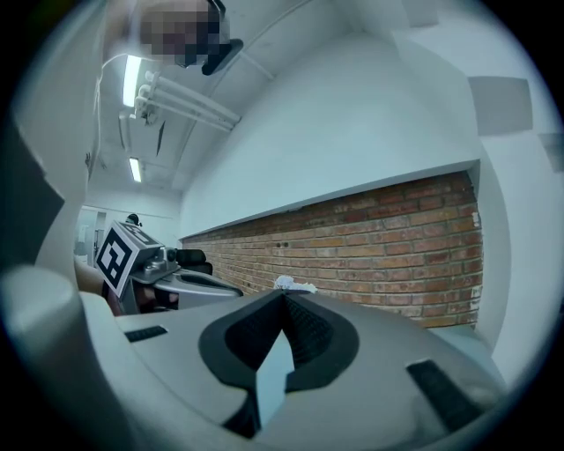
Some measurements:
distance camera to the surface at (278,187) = 31.8in
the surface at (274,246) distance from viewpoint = 38.1in
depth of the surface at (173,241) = 141.6in
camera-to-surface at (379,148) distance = 17.3in
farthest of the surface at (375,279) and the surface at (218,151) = The surface at (218,151)
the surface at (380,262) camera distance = 20.3in
